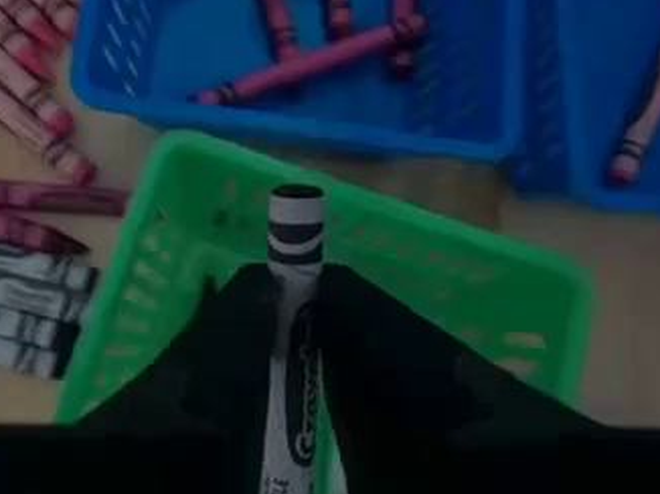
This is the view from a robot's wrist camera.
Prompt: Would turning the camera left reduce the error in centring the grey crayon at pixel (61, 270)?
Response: Yes

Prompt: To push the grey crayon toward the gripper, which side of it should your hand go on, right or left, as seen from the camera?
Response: Left

